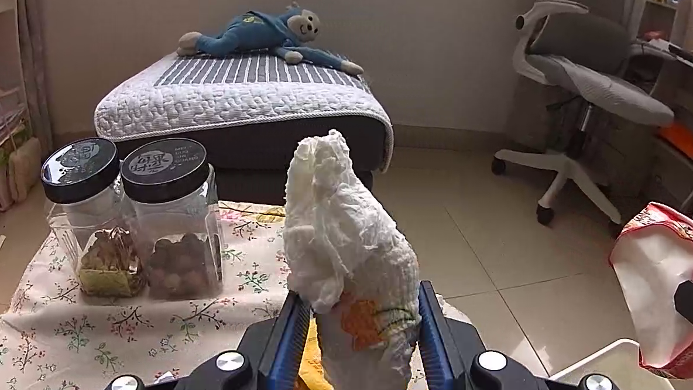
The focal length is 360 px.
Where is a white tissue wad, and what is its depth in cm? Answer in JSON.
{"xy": [354, 267], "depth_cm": 9.9}
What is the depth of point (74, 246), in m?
0.29
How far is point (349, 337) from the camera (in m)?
0.10
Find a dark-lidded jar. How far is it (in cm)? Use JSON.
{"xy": [168, 180], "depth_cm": 28.8}
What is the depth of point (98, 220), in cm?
28.5
